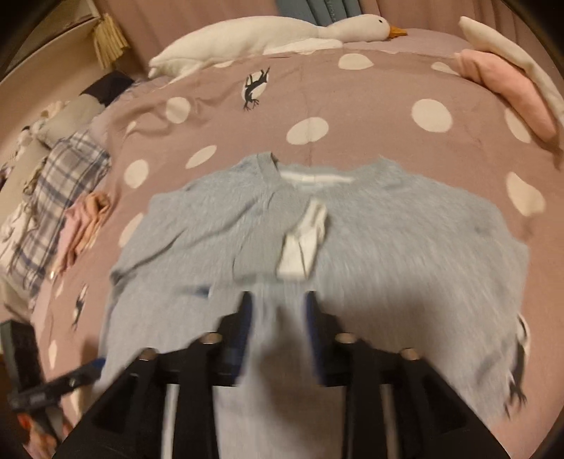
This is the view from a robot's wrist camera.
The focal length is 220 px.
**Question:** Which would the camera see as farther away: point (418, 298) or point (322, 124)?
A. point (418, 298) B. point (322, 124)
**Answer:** B.

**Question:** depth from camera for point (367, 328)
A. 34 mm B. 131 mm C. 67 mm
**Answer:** B.

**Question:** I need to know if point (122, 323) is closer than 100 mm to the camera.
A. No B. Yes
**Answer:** A.

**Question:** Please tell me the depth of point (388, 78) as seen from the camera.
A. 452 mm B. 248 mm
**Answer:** B.

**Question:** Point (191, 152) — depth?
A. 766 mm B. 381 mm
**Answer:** B.

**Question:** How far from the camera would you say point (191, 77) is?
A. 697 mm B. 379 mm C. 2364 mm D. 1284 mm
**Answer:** B.

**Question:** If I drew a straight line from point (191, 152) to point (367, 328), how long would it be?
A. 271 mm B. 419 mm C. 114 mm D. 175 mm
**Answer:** B.

